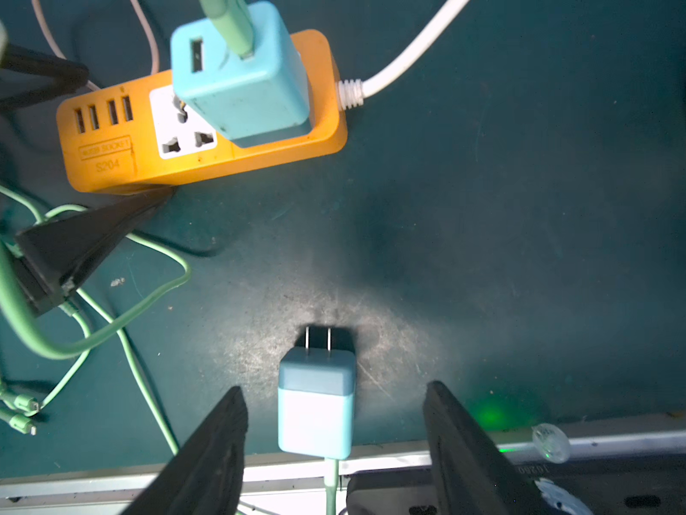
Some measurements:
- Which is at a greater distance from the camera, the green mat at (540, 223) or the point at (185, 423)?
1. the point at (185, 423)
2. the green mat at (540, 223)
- 1. the point at (185, 423)
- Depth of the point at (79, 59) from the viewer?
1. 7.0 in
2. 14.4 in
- 1. 7.0 in
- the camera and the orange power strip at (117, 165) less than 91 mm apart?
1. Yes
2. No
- 2. No
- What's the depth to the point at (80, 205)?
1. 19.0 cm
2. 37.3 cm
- 1. 19.0 cm
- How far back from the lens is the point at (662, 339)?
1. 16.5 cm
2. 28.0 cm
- 1. 16.5 cm
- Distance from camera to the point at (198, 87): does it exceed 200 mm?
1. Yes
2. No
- 2. No
